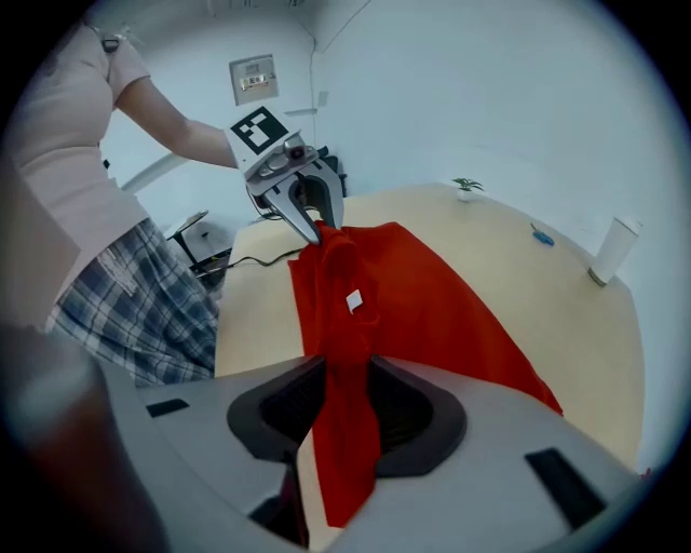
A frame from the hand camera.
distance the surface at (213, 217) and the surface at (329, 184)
217.5 centimetres

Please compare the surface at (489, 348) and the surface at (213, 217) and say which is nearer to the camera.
The surface at (489, 348)

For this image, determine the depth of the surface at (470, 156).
53.8 centimetres

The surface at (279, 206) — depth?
18.7 centimetres

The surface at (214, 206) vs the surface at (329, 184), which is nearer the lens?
The surface at (329, 184)

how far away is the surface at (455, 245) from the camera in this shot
30.1 centimetres

